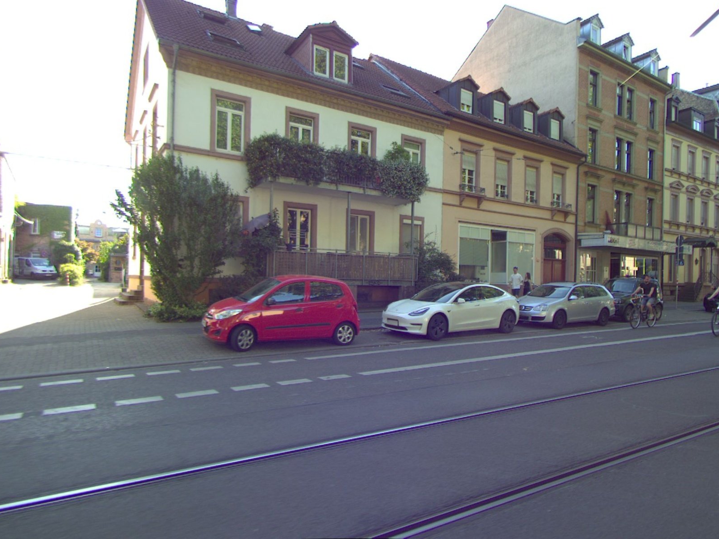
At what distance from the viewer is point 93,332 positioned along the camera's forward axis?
9.78 meters

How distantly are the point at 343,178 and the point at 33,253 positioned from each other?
4480 cm

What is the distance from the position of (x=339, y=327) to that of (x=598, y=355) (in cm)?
540

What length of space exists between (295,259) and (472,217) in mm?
10341

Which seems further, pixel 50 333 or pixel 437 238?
pixel 437 238

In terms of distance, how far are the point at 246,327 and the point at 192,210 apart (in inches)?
190

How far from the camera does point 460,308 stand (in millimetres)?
12093

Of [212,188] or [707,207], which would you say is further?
[707,207]

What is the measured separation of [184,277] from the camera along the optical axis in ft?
41.7

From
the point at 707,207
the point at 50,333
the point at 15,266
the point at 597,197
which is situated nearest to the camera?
the point at 50,333

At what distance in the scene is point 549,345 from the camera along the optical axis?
33.0 ft

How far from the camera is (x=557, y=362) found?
26.2 ft

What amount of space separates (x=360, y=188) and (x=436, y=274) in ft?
19.8

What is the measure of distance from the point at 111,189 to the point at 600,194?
1055 inches

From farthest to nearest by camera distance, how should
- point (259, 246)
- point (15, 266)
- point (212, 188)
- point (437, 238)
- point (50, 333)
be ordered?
1. point (15, 266)
2. point (437, 238)
3. point (259, 246)
4. point (212, 188)
5. point (50, 333)

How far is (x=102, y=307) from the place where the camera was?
1494 cm

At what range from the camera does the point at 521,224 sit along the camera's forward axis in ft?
76.9

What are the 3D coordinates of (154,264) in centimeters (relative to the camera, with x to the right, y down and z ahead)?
(-590, -14, 1273)

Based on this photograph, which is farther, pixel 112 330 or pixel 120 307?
pixel 120 307

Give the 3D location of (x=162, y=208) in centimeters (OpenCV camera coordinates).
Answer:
(-545, -164, 1224)

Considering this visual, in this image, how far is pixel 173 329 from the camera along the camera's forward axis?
10551mm

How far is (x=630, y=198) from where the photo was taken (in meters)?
29.4

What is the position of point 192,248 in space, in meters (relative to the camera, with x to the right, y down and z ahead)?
(-5.36, -0.66, 14.13)
